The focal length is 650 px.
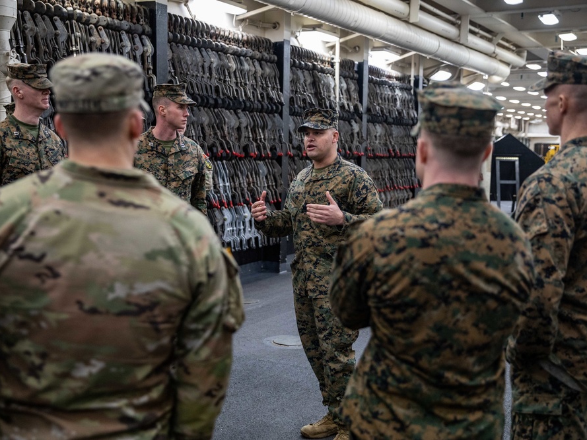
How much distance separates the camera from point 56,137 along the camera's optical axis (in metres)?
4.57

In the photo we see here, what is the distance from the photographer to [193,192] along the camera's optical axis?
4.94 meters

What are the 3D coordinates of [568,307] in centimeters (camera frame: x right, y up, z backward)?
(102, -32, -239)

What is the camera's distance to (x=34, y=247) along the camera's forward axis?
1472 millimetres

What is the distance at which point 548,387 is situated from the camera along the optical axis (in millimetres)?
2379

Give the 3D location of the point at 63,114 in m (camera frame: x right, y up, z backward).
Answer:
(-0.54, 0.25, -1.52)

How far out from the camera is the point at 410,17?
31.4ft

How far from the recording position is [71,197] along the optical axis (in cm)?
150

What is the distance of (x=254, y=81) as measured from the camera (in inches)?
325

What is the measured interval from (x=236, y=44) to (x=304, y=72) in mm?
1549

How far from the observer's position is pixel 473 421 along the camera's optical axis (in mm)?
1832

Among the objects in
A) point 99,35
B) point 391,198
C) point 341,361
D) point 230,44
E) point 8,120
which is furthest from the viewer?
point 391,198

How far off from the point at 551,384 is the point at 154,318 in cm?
158

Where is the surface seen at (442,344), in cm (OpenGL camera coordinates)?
(41, -35, -179)

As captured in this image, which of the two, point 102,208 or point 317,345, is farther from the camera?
point 317,345

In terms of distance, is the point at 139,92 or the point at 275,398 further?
the point at 275,398

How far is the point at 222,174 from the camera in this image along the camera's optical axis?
778 cm

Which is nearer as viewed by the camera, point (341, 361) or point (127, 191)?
point (127, 191)

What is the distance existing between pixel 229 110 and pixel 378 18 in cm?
253

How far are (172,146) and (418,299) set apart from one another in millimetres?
3266

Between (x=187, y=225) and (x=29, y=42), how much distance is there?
4516mm

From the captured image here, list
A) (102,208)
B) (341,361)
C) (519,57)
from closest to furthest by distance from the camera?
(102,208)
(341,361)
(519,57)

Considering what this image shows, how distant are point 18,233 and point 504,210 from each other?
17.1 metres
